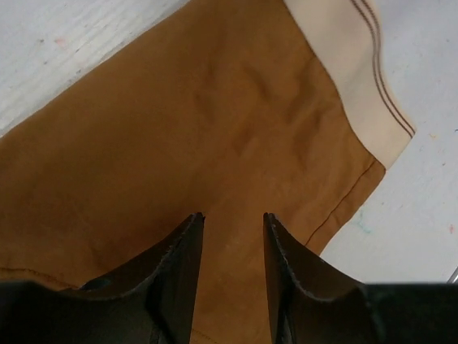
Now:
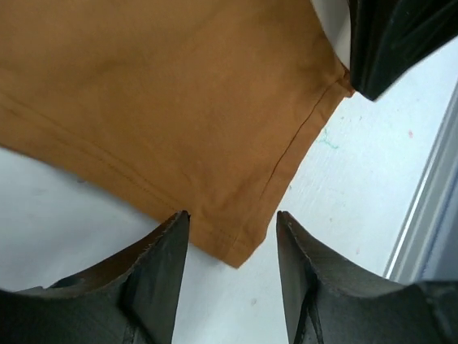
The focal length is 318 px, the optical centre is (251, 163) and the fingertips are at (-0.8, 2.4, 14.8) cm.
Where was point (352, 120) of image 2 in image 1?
[393, 207]
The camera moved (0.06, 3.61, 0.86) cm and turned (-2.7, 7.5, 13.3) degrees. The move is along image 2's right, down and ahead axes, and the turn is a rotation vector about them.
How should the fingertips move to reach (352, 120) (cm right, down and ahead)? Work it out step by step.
In image 1: (393, 207)
Lens distortion: small
Without the rotation = (393, 207) rotated by (2.7, -7.5, -13.3) degrees = (350, 163)
Parallax in y = 163 − 120 = 43 px
Pixels from centre = 163 − 163 = 0 px
Depth = (focal length × move down − pixels from centre × move ahead) / parallax = (318 × 3.61 − 0 × 0.86) / 43 = (1147.98 − 0) / 43 = 1147.98 / 43 = 26.7 cm
Right of the camera = (x − centre x) × depth / focal length = (352 − 251) × 26.7 / 318 = 8.5 cm
Down from the camera = (y − centre y) × depth / focal length = (120 − 163) × 26.7 / 318 = -3.6 cm
Offset = (right, down, depth) − fingertips = (8.5, -3.6, 26.7) − (-0.8, 2.4, 14.8) = (9.3, -6.0, 11.9) cm
Between the fingers? no
